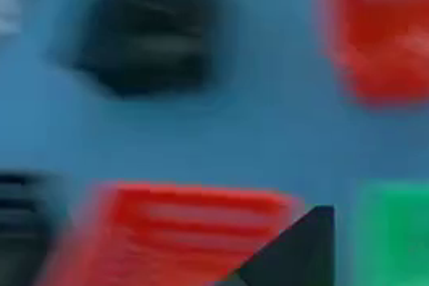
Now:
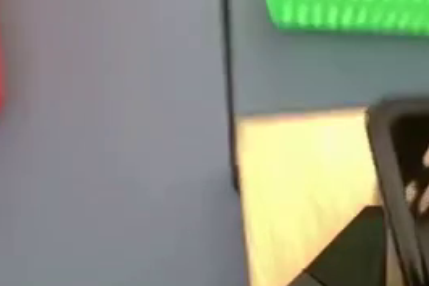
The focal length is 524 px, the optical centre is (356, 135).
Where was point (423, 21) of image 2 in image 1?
out of view
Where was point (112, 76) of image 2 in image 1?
out of view
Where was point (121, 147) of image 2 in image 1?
out of view
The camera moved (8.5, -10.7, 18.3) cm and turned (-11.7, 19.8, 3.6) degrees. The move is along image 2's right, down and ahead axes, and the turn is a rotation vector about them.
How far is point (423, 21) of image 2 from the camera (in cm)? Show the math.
Same point in image 1: out of view, so can't triangulate
Depth ≈ 25.2 cm
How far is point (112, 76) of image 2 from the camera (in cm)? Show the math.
Same point in image 1: out of view, so can't triangulate
Depth ≈ 22.1 cm
